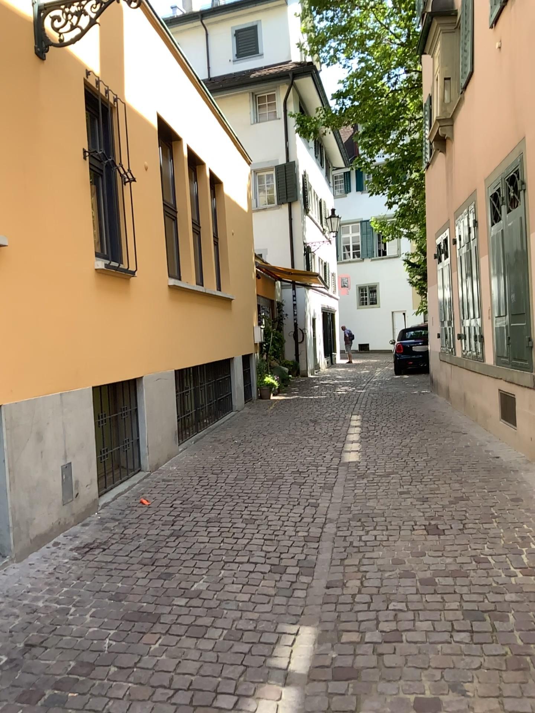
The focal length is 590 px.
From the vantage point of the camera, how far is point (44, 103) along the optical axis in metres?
4.47

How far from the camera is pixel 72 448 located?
4613mm

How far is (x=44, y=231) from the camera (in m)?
4.36

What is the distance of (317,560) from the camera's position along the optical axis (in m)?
3.76

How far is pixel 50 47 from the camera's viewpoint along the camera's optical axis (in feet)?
14.8

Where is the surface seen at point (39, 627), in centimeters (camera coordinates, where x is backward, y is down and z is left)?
(-300, 138, 116)

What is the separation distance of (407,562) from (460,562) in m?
0.31

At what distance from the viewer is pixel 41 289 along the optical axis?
428cm

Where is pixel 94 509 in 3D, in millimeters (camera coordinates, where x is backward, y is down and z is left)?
(-4832, 1265, 1416)

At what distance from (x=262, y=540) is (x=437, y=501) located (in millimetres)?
1500

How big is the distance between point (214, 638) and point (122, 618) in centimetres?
54

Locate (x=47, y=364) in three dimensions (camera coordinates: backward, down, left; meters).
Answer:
(-4.31, 0.08, 1.61)

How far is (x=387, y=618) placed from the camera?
116 inches

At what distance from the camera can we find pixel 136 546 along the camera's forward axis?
160 inches

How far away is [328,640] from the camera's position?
279cm

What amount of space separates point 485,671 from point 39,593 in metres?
2.38
